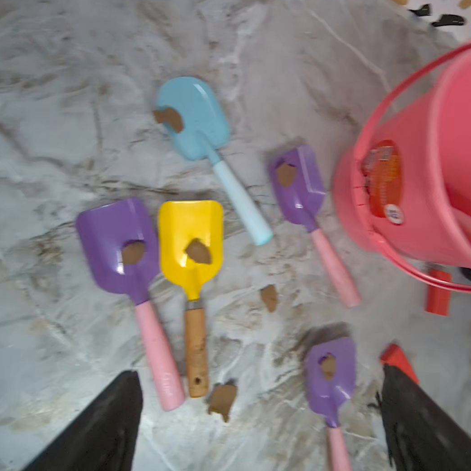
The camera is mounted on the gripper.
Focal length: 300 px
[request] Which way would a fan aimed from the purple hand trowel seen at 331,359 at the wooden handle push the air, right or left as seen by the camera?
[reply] Left
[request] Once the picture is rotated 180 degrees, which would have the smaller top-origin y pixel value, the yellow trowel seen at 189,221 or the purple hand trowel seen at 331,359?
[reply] The purple hand trowel
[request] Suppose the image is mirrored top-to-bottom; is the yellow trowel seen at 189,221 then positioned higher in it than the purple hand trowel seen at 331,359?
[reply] No
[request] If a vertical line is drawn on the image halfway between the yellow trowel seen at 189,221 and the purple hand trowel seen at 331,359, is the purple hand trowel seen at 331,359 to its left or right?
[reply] Right
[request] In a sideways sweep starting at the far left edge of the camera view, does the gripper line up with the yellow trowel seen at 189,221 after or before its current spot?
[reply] Before
